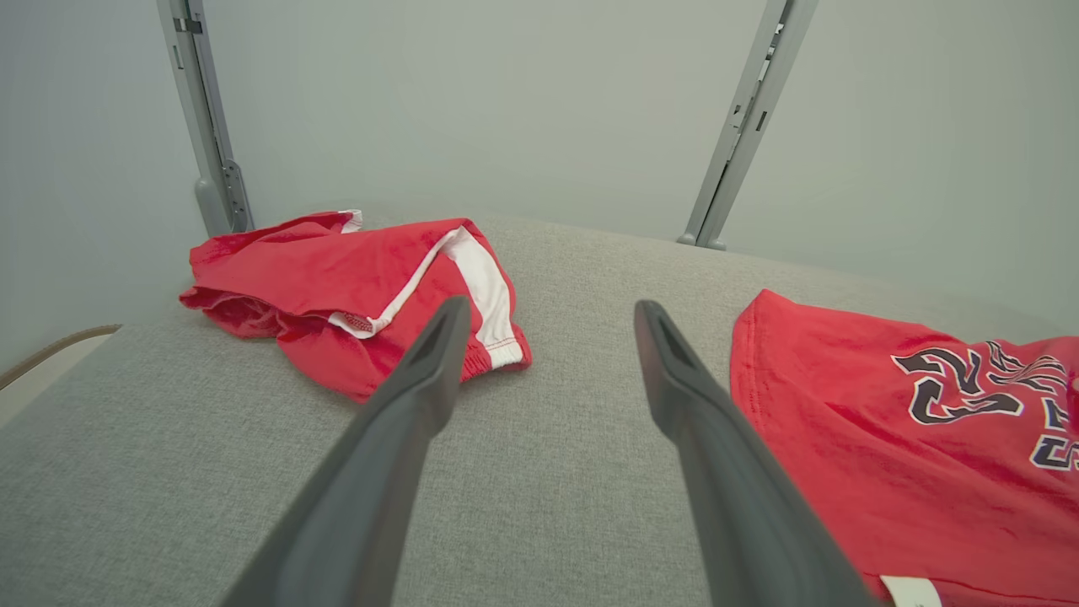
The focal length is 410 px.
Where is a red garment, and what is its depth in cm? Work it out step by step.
Location: (331, 287)
Edges: (227, 331), (504, 273)
Span in the image = √((504 − 227)² + (331 − 273)²) = 283 px
Physical span ≈ 19.6 cm
Depth = focal length × physical span / span in the image = 410 × 19.6 / 283 = 28.4 cm
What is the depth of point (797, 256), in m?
0.88
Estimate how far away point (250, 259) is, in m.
0.28
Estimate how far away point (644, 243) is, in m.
0.51
